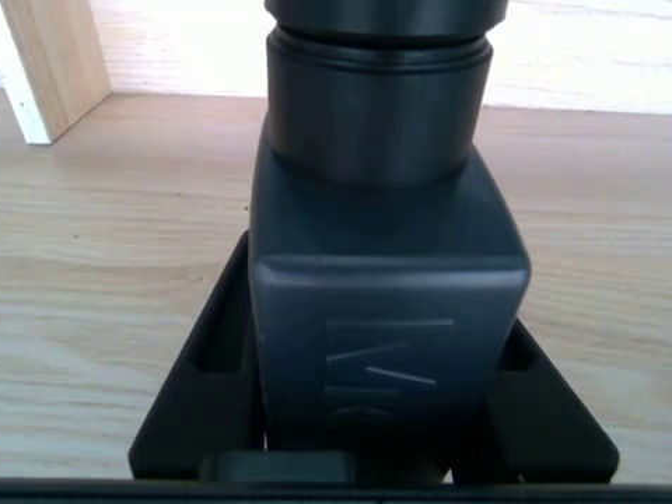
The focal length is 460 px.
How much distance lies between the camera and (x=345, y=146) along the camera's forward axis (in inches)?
2.58

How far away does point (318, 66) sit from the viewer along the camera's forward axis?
6.1 centimetres

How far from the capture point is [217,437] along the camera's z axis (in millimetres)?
67

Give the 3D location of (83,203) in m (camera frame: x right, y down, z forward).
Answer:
(-0.122, -0.023, 0.215)

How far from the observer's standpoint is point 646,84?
13.78 inches

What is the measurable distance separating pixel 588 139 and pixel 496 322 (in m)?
0.303

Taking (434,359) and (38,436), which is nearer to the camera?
(434,359)

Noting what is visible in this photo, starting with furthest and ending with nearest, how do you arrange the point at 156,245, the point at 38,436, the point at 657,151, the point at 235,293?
the point at 657,151 → the point at 156,245 → the point at 38,436 → the point at 235,293

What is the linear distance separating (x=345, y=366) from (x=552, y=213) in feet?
0.677

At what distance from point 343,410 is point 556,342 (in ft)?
0.412

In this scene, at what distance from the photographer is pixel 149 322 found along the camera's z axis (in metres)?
0.165

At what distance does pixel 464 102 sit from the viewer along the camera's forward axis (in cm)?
6.6

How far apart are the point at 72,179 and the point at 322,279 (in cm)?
22.2

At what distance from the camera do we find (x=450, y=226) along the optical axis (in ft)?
0.211

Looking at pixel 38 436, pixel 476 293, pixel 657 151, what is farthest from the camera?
pixel 657 151

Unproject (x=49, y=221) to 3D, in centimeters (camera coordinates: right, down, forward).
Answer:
(-13.1, -1.4, 20.3)

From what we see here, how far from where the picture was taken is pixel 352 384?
0.071 metres

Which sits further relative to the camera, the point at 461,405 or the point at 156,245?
the point at 156,245

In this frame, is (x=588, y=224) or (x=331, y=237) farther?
(x=588, y=224)

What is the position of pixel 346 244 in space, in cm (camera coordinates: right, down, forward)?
(0.1, -0.1, 6.1)

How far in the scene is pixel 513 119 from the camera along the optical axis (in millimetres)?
335

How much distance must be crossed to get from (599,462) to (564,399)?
0.038ft

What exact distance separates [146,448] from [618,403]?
15.0cm
